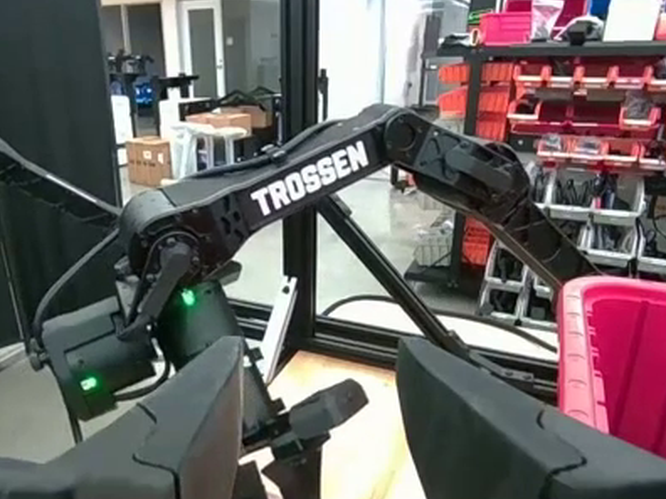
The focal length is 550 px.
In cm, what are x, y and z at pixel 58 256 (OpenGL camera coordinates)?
(-110.9, -2.6, -207.2)

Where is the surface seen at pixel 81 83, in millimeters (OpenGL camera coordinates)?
(-890, 590, -1839)

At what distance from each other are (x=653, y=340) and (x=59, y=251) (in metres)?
2.101

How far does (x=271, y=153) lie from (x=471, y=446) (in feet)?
1.143

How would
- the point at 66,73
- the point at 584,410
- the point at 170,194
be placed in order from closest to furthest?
the point at 584,410 → the point at 170,194 → the point at 66,73

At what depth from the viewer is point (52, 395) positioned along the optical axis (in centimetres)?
195.5

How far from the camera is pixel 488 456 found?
0.237 feet

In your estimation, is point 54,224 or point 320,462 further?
point 54,224

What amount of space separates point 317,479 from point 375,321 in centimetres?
43.3

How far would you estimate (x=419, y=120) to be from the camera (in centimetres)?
41.1

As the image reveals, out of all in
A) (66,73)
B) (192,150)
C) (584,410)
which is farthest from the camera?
(192,150)

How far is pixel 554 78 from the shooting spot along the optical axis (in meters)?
2.027

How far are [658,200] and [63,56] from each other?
2.148 m

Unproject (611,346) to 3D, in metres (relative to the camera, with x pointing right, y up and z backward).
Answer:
(0.218, -0.078, -0.457)

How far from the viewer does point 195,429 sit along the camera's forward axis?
64 mm

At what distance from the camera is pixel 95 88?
1.843 meters

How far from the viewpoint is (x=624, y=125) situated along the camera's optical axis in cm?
198.0

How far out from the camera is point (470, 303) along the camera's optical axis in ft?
8.473

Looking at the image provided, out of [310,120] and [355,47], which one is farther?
[355,47]

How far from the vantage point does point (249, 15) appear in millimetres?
5154

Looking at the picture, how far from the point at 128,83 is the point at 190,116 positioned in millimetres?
698

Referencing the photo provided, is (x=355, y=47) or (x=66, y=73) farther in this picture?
(x=355, y=47)

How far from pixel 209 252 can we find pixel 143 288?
5.0cm
